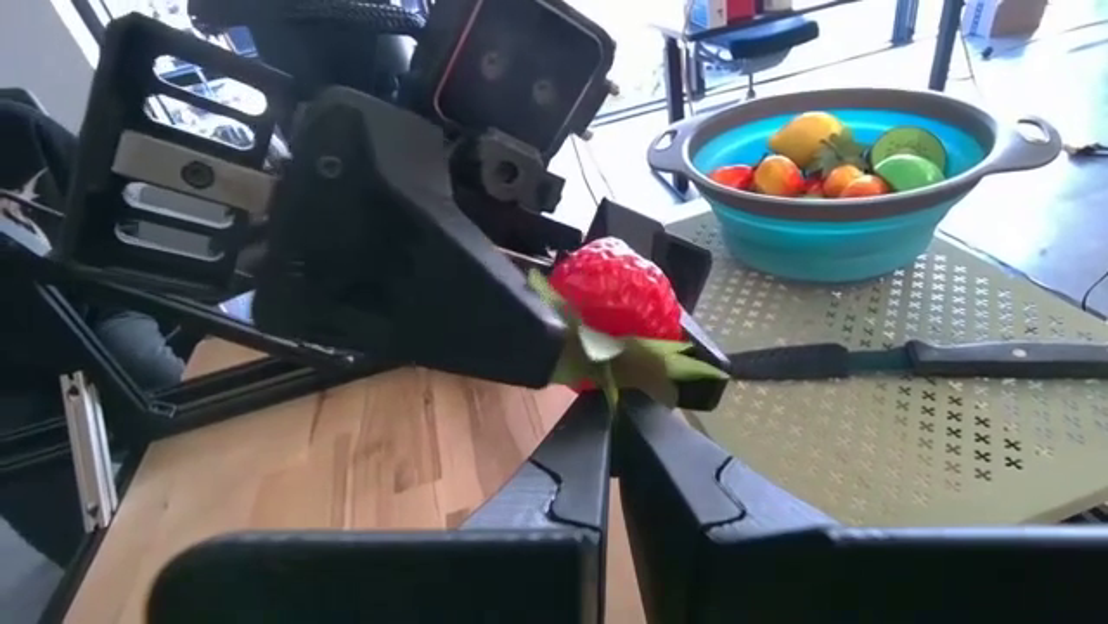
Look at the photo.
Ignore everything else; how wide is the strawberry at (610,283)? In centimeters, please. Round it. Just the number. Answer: 3
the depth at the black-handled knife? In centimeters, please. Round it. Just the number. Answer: 28
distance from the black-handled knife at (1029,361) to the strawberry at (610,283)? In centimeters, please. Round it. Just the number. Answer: 28
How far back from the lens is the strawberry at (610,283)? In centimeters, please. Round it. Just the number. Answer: 12
